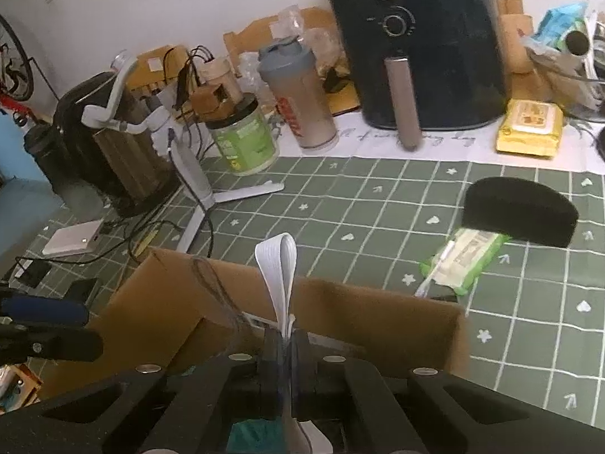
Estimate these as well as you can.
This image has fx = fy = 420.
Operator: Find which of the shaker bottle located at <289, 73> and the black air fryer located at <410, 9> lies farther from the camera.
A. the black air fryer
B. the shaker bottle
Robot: B. the shaker bottle
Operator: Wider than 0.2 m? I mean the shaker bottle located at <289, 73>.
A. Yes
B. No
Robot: B. No
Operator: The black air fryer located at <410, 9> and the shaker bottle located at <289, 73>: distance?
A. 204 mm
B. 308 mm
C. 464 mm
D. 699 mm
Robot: A. 204 mm
